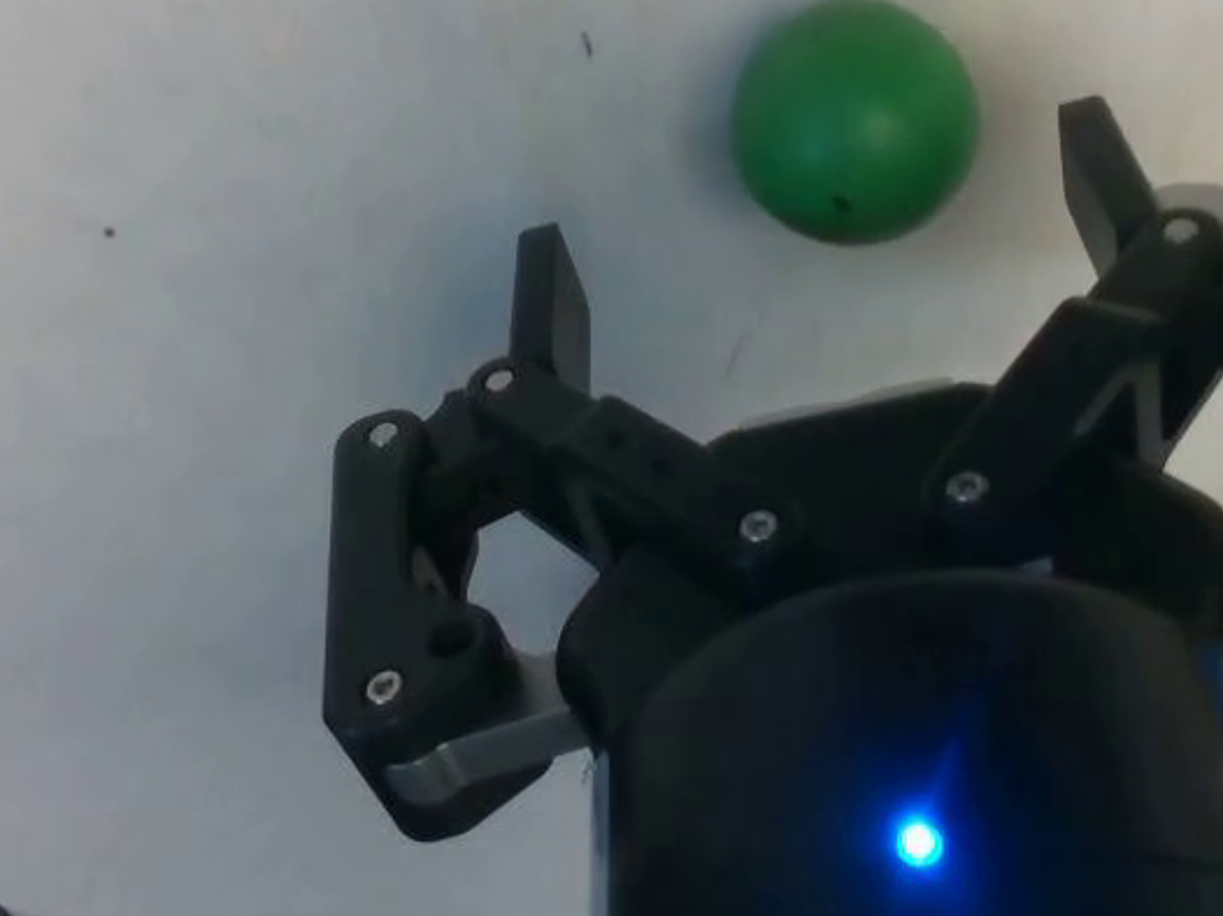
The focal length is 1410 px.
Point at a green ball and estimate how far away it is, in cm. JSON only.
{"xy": [856, 108], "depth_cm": 23.4}
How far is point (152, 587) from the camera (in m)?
0.386
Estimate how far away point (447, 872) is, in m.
0.486
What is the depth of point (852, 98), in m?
0.234
